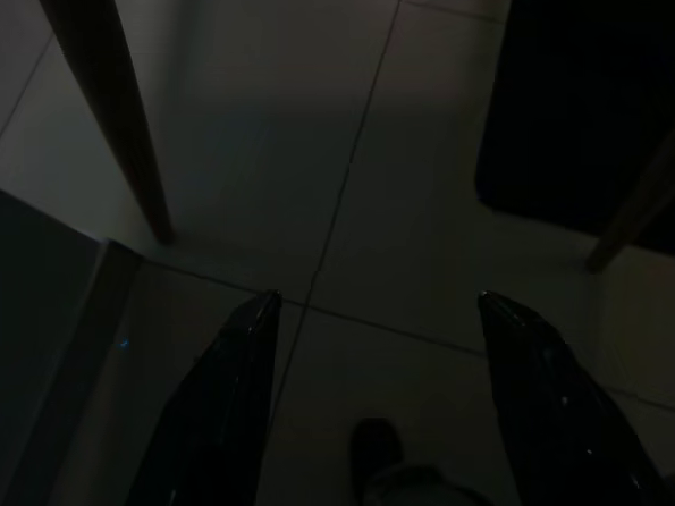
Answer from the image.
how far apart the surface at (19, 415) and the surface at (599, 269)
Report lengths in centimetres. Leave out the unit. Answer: 83.2
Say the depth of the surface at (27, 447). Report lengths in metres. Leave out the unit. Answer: 0.573
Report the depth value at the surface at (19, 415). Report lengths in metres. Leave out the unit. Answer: 0.547
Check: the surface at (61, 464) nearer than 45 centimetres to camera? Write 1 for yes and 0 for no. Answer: 0
